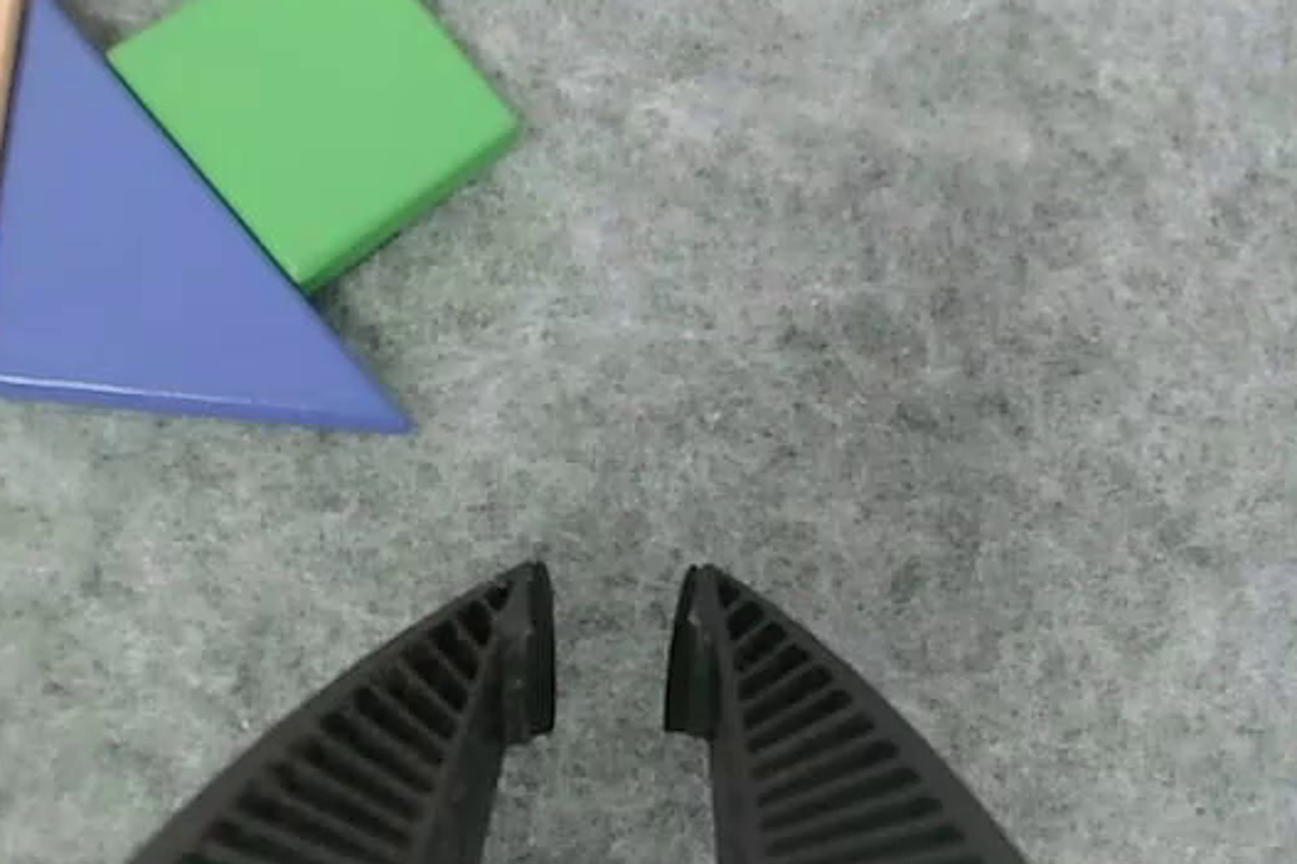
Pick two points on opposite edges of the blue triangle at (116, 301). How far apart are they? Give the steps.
True span ≈ 3.2 cm
Endpoints: (5, 396), (226, 208)
Span in the image = √((226 − 5)² + (396 − 208)²) = 290 px
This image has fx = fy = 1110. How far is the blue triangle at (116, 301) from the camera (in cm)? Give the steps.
Distance = focal length × true span / span in the image = 1110 × 3.2 / 290 = 12.2 cm
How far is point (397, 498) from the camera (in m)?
0.14
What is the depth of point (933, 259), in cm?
16.4
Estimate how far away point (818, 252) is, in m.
0.16
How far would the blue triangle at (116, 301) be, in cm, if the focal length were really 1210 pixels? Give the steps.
Distance = focal length × true span / span in the image = 1210 × 3.2 / 290 = 13.4 cm
